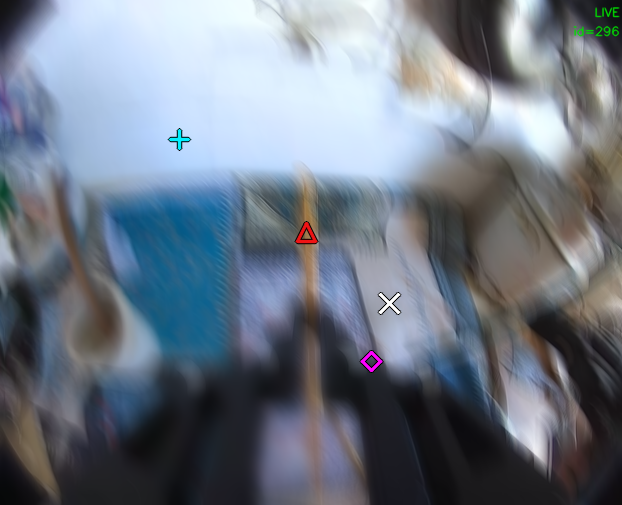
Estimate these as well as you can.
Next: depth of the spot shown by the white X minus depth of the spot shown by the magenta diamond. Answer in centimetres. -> 25.8cm, approximately.
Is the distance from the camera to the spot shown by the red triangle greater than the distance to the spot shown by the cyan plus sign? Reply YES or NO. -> NO.
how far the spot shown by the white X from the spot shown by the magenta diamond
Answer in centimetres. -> I'd say 27.7cm.
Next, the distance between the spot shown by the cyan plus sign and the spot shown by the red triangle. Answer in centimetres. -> Roughly 25.6cm.
